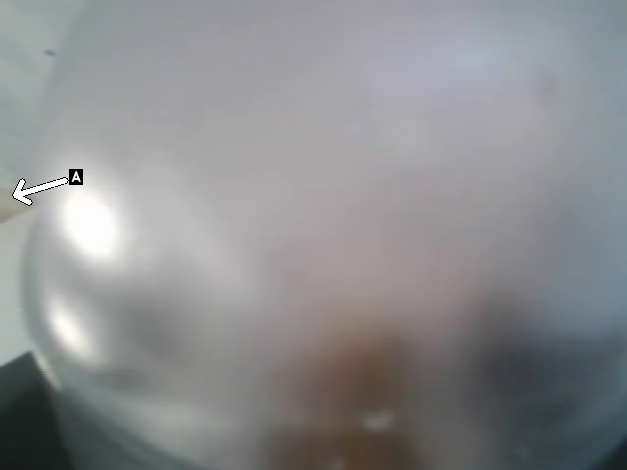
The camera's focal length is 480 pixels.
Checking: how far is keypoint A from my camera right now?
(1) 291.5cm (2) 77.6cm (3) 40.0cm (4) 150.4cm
3
